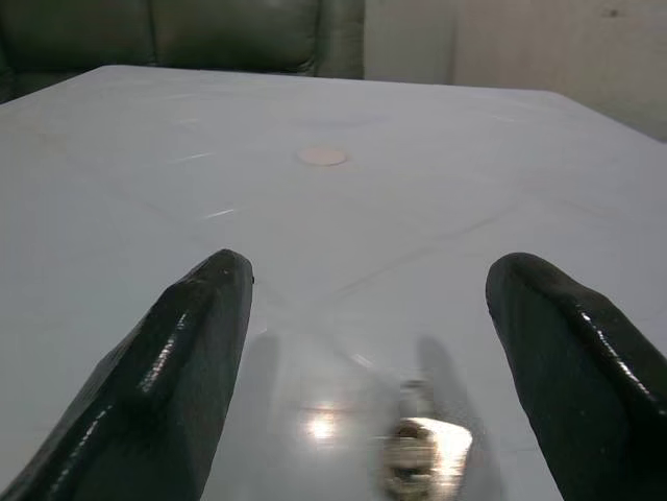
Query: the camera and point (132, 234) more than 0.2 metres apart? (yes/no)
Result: yes
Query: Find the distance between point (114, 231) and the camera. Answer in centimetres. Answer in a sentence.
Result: From the viewpoint of this photo, point (114, 231) is 27.0 centimetres away.
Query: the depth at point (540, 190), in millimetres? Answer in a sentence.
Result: Looking through the camera, point (540, 190) is about 355 millimetres away.
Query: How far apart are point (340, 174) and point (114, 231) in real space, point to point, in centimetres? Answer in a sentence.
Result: As the crow flies, point (340, 174) to point (114, 231) is 18.2 centimetres.
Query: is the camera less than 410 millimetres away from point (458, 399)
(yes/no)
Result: yes
